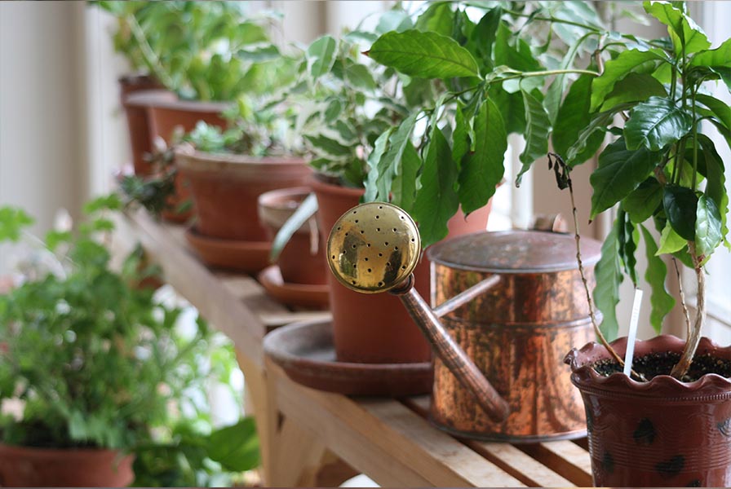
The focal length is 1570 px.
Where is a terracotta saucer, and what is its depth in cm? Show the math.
Pixel: (335, 375)
Edges: (263, 342), (430, 391)
Apparent size = √((430 - 263)² + (391 - 342)²) = 174 px
Real size ≈ 20.3 cm
Depth = focal length · real size / apparent size = 1570 · 20.3 / 174 = 183.2 cm
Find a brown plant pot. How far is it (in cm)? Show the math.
Pixel: (383, 310)
Edges: (362, 190), (383, 363)
Apparent size = √((383 - 362)² + (363 - 190)²) = 174 px
Real size ≈ 20.6 cm
Depth = focal length · real size / apparent size = 1570 · 20.6 / 174 = 185.9 cm
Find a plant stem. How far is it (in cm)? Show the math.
Pixel: (586, 282)
Edges: (566, 173), (631, 375)
Apparent size = √((631 - 566)² + (375 - 173)²) = 212 px
Real size ≈ 19.7 cm
Depth = focal length · real size / apparent size = 1570 · 19.7 / 212 = 145.9 cm
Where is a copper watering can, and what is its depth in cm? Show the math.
Pixel: (481, 319)
Edges: (354, 207), (584, 417)
Apparent size = √((584 - 354)² + (417 - 207)²) = 311 px
Real size ≈ 32.6 cm
Depth = focal length · real size / apparent size = 1570 · 32.6 / 311 = 164.6 cm
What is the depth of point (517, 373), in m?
1.646
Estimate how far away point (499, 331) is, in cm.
164.1
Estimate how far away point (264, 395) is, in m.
2.147
